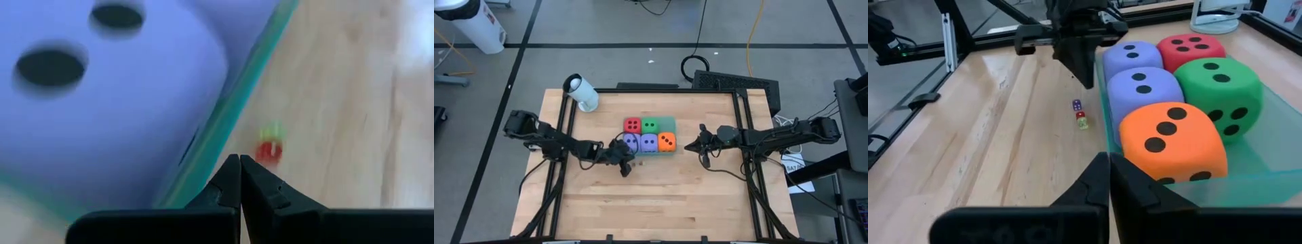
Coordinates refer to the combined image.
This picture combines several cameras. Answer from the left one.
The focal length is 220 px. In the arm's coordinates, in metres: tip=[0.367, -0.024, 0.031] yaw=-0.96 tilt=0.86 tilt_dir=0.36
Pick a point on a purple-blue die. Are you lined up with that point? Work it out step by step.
Purple-blue die: at (102, 102)
Going straight down, the gripper lands at: (221, 177)
Error right in the picture ≈ -0.076 m
Error up in the picture ≈ 0.043 m
Picture right, in the arm's axes = (cos(yaw), sin(yaw)) = (cos(-0.96), sin(-0.96)) = (0.574, -0.819)
Picture up, in the arm's axes = (-sin(yaw), cos(yaw)) = (0.819, 0.574)
Move = error right × picture right + error up × picture up = -0.076 × (0.574, -0.819) + 0.043 × (0.819, 0.574) = (-0.008, 0.087) m
Target = tip + move = (0.367, -0.024) + (-0.008, 0.087) = (0.359, 0.063) m
Distance to move = √((-0.008)² + 0.087²) = 0.087 m
Lined up (within 0.02 m)? 0.087 ≥ 0.02, so no
